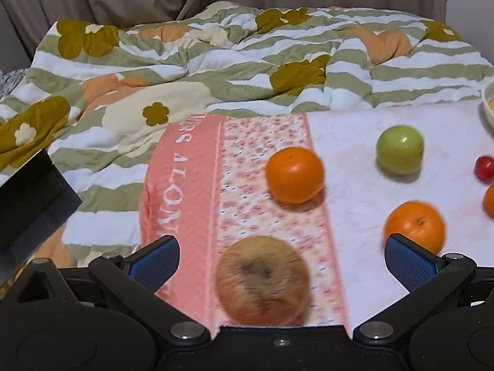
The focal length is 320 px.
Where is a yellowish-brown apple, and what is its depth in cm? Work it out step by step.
Position in the image: (263, 281)
Edges: (214, 280), (310, 280)
Size in the image = 310 - 214 = 96 px
Physical size: about 6.8 cm
Depth = focal length * physical size / size in the image = 320 * 6.8 / 96 = 22.7 cm
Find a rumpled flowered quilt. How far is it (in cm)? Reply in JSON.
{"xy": [206, 59], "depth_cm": 91.5}
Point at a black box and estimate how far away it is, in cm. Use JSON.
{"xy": [21, 205], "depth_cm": 55.8}
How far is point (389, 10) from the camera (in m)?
1.31
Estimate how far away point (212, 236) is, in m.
0.30
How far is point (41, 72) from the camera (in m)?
0.81
